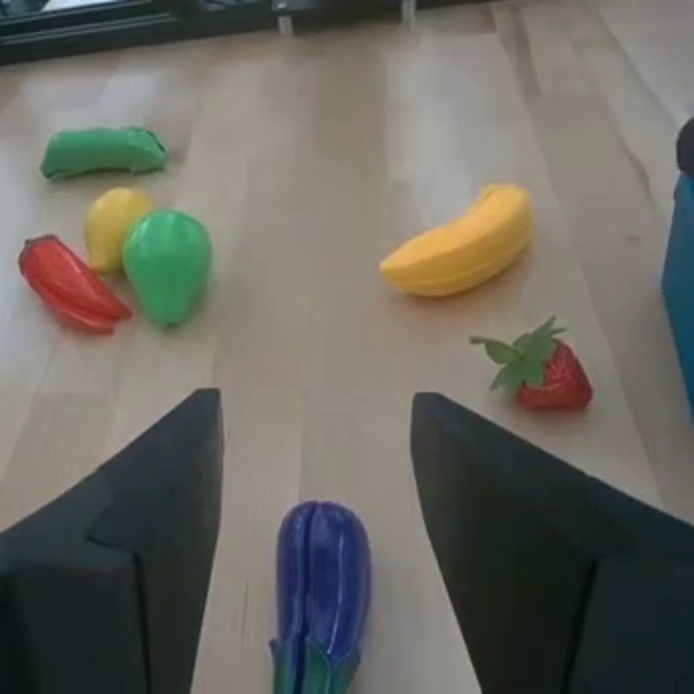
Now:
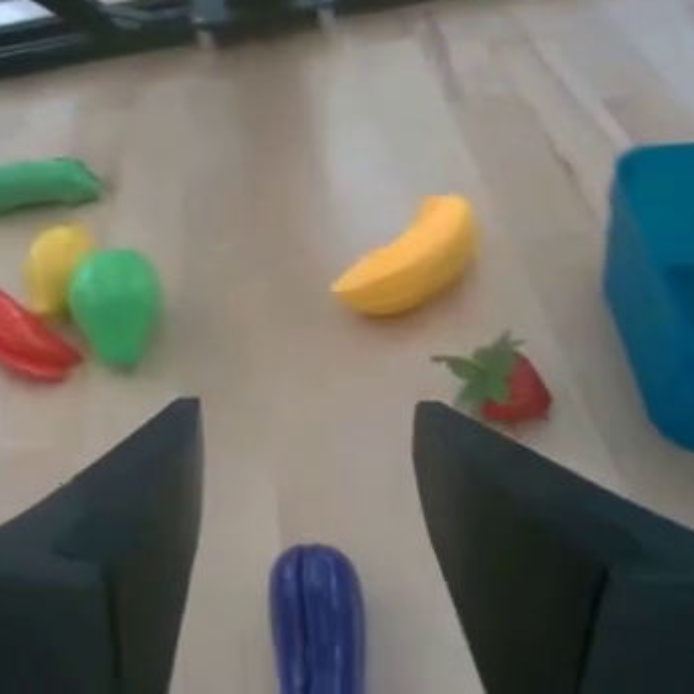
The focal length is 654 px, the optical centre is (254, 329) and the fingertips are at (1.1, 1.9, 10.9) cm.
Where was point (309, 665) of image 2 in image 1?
[309, 609]
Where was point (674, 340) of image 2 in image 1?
out of view
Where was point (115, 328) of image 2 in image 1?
[164, 288]
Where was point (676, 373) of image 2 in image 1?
out of view
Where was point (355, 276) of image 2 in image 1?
[403, 256]
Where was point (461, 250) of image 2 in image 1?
[515, 239]
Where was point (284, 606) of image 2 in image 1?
[291, 555]
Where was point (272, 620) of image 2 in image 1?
[278, 566]
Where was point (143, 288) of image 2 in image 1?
[195, 253]
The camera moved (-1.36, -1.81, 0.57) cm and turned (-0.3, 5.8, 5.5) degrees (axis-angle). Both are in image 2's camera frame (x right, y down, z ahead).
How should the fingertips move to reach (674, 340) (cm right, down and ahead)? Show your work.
Same point in image 1: out of view, so can't triangulate
Estimated depth ≈ 24.4 cm
Right of the camera ≈ 15.9 cm
Down from the camera ≈ 0.5 cm
Offset = (right, down, depth) - fingertips = (15.9, 0.5, 24.4) - (1.1, 1.9, 10.9) = (14.8, -1.4, 13.5) cm
Between the fingers? no
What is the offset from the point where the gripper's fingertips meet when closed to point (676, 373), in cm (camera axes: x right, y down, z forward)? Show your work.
Same point in image 1: out of view, so can't triangulate
Estimated depth ≈ 24.7 cm
Right of the camera ≈ 16.2 cm
Down from the camera ≈ 1.7 cm
Offset = (right, down, depth) - fingertips = (16.2, 1.7, 24.7) - (1.1, 1.9, 10.9) = (15.1, -0.2, 13.8) cm
Between the fingers? no
